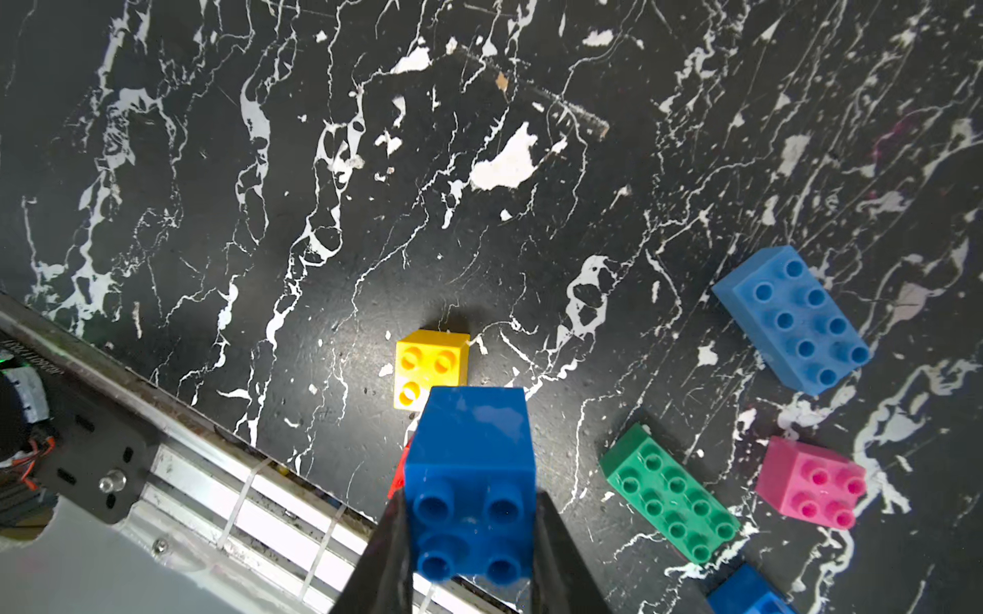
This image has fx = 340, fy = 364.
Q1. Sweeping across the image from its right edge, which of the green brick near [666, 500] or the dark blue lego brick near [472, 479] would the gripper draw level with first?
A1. the green brick

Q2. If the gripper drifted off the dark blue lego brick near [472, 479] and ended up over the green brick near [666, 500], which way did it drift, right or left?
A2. right

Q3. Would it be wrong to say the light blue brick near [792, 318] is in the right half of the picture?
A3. no

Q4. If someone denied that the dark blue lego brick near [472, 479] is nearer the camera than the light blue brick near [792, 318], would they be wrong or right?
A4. wrong

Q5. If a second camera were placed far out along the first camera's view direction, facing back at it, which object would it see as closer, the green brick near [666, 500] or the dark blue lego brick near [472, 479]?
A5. the green brick

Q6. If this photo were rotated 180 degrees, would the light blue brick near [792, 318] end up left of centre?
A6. yes

